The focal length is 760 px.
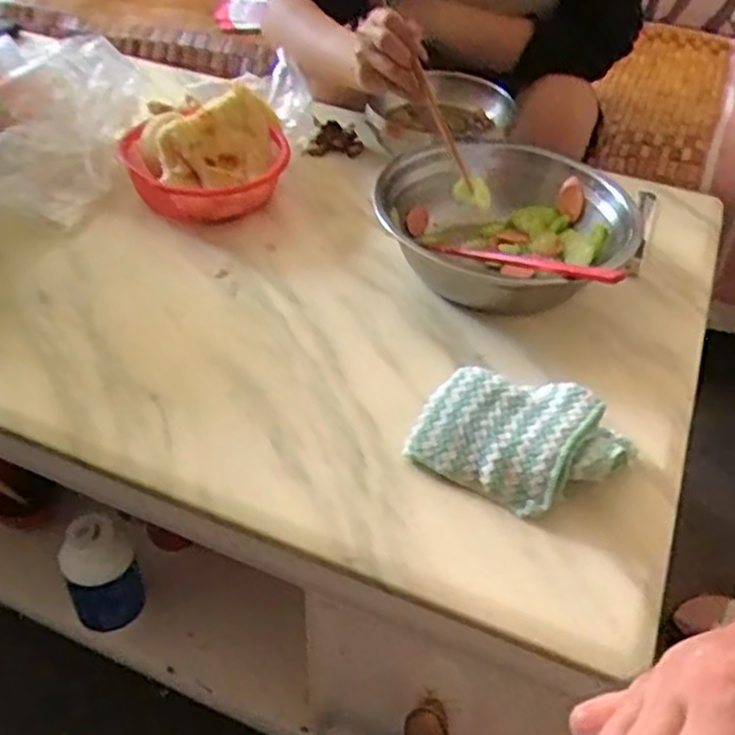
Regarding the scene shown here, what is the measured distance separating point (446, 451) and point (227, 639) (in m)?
0.416

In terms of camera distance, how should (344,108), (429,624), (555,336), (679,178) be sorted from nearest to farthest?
(429,624)
(555,336)
(344,108)
(679,178)

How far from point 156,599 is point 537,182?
1.917ft

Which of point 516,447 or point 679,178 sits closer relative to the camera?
point 516,447

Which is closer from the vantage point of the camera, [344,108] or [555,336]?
[555,336]

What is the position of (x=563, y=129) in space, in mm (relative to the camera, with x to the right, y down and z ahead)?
(261, -316, 1009)

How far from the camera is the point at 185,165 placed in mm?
748

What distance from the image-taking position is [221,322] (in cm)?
66.3

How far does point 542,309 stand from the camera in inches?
27.61

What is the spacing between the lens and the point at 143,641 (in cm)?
80.0

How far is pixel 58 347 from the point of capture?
0.641 metres

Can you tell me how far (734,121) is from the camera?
1.339m

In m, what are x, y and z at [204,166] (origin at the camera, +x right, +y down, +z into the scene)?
(-0.165, -0.203, 0.771)

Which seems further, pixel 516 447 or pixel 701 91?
pixel 701 91

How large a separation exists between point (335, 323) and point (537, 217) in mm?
270

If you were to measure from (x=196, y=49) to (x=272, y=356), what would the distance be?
3.109 feet

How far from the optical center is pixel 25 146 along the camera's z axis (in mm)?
751

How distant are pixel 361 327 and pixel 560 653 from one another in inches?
12.85

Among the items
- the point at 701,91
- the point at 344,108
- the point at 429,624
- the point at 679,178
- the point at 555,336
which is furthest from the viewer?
the point at 701,91

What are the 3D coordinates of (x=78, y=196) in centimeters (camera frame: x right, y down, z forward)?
(-29.2, -17.3, 76.9)

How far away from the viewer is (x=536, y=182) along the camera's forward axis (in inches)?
30.37

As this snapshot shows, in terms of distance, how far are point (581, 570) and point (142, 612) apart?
0.489 metres

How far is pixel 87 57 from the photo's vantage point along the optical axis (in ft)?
2.506
